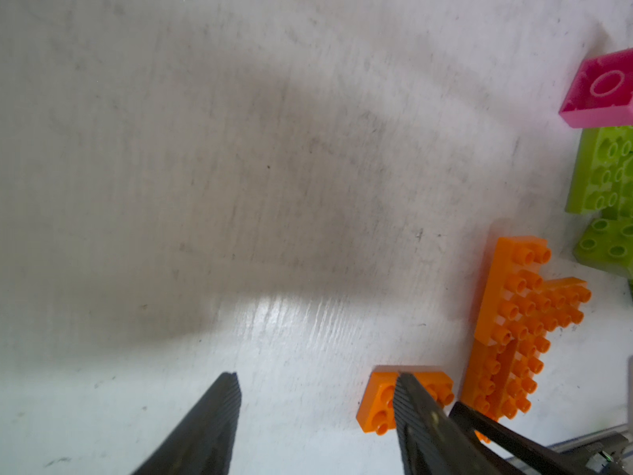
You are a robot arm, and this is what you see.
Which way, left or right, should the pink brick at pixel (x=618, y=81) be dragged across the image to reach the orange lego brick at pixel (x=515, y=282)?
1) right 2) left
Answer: 2) left
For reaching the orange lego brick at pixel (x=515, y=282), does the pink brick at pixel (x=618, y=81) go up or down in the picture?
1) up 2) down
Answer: 2) down
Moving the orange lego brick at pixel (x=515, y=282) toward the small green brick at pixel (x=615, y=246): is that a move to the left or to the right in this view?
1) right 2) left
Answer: 1) right
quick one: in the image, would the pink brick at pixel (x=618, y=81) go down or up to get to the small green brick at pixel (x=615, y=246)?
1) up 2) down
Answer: 2) down
